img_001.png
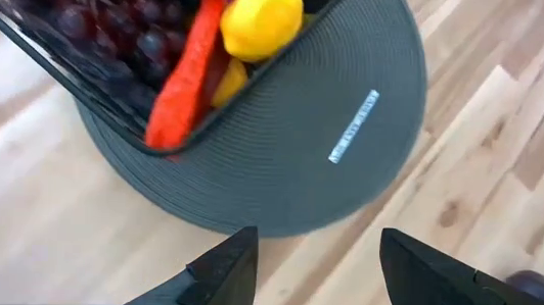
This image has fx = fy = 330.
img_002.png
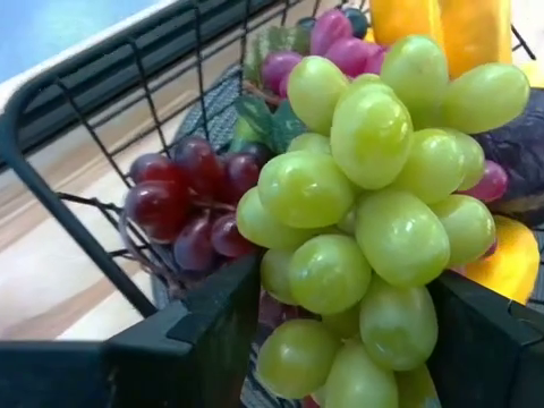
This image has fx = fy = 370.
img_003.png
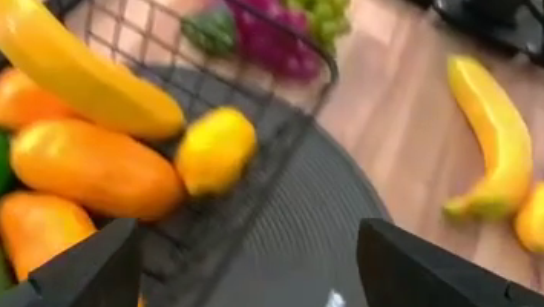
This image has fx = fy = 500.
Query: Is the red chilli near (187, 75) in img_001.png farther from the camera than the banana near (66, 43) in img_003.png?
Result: nope
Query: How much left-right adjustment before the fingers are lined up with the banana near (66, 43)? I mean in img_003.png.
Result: left: 9.6 cm
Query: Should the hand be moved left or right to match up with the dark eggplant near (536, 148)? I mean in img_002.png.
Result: right
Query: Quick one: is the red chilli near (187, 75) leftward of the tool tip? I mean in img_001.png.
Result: yep
